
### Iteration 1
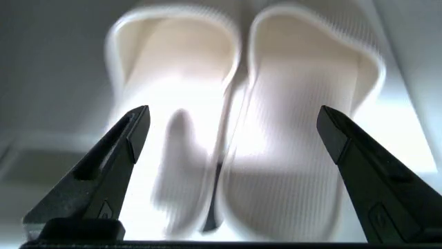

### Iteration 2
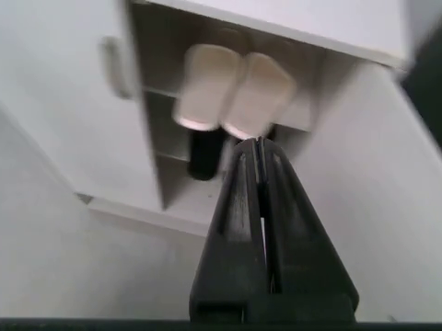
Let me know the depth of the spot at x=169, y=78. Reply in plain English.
Depth: 0.524 meters.
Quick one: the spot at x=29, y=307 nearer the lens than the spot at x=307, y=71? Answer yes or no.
No.
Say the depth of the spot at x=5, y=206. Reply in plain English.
0.906 meters or so.
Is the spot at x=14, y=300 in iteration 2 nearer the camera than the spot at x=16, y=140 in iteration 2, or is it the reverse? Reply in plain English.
The spot at x=14, y=300 in iteration 2 is in front.

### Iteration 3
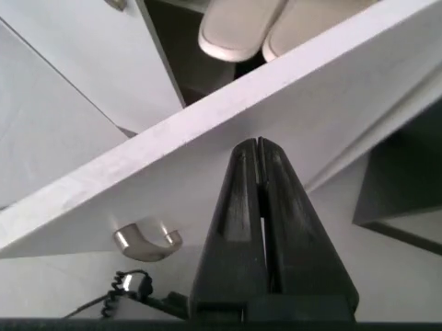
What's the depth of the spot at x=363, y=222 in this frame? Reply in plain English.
Depth: 0.867 meters.
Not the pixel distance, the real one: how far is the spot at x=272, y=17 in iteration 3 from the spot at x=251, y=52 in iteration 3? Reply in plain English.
That's roughly 0.049 meters.

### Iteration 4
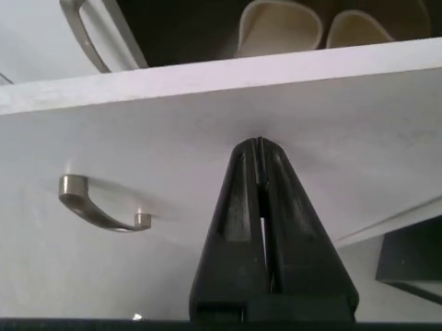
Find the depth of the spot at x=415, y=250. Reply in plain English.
Its depth is about 0.681 meters.
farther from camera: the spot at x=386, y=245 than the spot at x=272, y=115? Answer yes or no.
Yes.
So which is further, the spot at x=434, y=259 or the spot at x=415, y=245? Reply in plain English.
The spot at x=415, y=245 is the more distant one.
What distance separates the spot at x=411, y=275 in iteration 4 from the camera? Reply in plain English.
It's 0.662 meters away.
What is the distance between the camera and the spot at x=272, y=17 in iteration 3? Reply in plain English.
I'd say 0.342 meters.
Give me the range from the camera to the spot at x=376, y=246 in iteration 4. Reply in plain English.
Looks like 0.910 meters.
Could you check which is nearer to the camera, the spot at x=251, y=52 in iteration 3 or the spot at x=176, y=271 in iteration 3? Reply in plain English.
The spot at x=251, y=52 in iteration 3 is closer.
